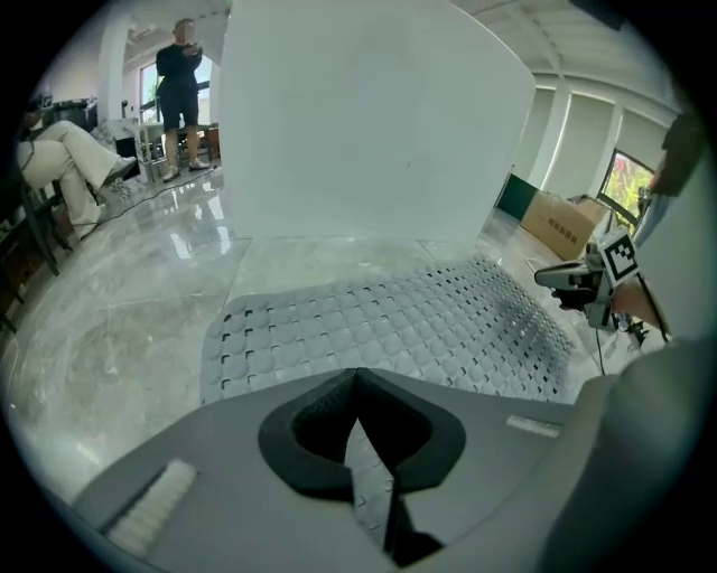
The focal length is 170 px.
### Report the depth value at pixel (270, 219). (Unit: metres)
0.304

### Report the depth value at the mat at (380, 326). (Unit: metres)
0.212

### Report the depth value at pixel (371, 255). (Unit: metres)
0.331

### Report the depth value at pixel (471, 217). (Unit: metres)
0.423

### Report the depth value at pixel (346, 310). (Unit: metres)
0.220

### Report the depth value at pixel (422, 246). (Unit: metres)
0.406

